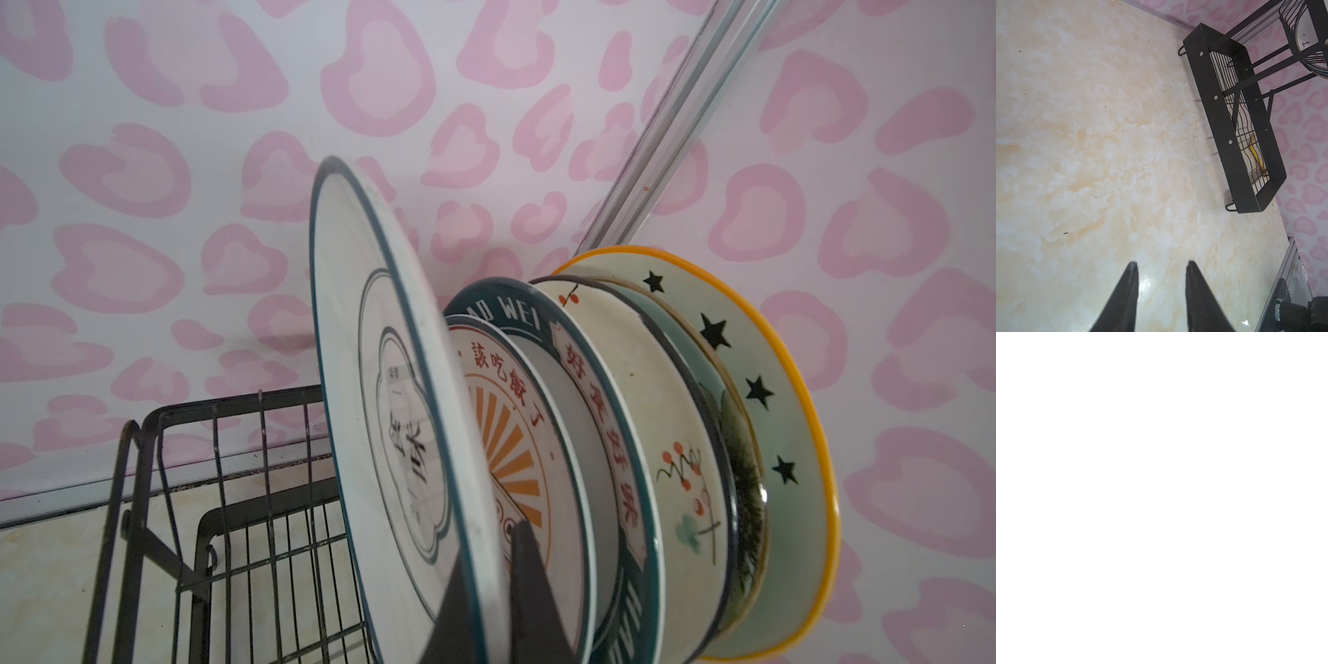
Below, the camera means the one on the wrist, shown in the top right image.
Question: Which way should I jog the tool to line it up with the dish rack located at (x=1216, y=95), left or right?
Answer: Right!

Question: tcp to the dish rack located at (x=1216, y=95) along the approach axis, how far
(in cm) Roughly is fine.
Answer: I'd say 36 cm.

